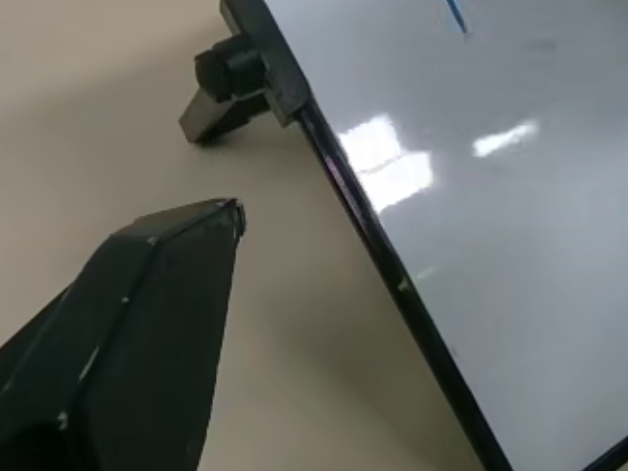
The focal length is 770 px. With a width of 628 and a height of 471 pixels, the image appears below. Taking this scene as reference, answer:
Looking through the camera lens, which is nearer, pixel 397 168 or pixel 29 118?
pixel 397 168

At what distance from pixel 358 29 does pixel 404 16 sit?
0.041ft

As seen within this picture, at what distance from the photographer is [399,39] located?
0.183 metres

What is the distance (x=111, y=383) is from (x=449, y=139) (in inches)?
5.01

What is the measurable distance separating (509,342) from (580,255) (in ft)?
0.094

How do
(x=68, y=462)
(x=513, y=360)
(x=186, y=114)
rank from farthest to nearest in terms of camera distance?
(x=186, y=114) → (x=513, y=360) → (x=68, y=462)

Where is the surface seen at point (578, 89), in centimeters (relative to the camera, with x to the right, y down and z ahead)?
(6.8, -3.8, 18.9)

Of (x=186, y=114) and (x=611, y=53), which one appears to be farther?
(x=186, y=114)

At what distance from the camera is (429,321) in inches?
6.86

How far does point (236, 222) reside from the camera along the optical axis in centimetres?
10.8

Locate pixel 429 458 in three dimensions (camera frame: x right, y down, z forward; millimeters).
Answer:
(29, 54, 190)

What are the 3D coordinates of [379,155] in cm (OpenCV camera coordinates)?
(1.5, -1.9, 17.8)

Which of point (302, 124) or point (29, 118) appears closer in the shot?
point (302, 124)

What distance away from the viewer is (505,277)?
0.178 metres

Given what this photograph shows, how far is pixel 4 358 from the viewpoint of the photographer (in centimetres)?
7.0

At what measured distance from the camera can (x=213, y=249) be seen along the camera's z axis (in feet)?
0.317

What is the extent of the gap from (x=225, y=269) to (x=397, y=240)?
8.0 centimetres

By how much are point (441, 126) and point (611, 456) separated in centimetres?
8.7

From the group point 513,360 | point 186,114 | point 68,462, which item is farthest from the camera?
point 186,114

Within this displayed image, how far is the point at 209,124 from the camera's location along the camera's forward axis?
244 mm

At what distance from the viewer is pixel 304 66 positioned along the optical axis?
0.584 feet

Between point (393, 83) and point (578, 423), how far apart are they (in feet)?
0.299

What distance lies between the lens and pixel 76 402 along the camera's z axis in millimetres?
66
